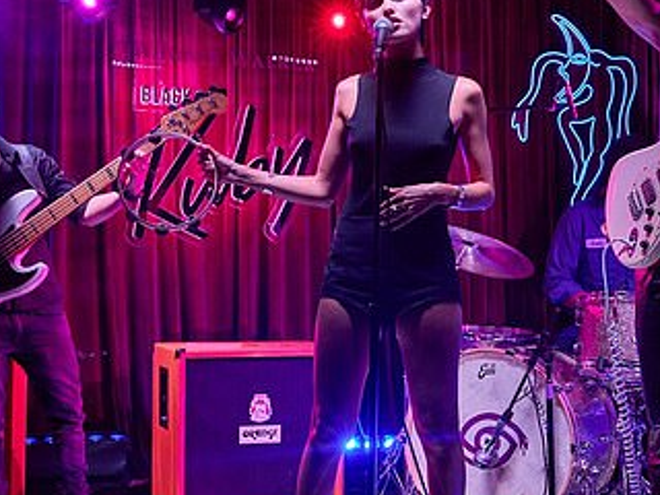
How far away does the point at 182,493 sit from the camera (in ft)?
17.6

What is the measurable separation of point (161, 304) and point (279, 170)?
1.18 meters

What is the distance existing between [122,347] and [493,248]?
3.06m

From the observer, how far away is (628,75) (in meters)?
7.49

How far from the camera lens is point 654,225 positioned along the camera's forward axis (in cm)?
338

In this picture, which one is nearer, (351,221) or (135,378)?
(351,221)

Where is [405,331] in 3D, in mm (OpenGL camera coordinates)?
(226, -250, -3108)

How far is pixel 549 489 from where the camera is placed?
15.1ft

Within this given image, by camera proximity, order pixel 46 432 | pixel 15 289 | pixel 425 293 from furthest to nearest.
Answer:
pixel 46 432 → pixel 15 289 → pixel 425 293

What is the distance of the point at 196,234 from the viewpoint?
21.4 feet

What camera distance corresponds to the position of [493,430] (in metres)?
4.74

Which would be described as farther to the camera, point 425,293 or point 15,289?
point 15,289

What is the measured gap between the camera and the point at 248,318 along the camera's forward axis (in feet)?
22.8

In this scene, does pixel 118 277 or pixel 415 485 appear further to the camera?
pixel 118 277

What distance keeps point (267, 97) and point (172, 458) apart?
268 cm

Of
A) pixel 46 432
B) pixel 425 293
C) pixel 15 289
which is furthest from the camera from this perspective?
pixel 46 432

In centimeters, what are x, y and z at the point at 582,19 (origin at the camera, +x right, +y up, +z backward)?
(182, 164, -741)

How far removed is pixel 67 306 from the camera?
6598mm

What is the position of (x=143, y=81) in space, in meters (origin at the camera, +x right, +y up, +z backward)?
(-1.20, 1.07, -6.86)

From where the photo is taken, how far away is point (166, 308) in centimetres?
681

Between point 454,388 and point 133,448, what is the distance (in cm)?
396

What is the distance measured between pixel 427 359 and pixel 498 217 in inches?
165

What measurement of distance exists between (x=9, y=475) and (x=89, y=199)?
146 cm
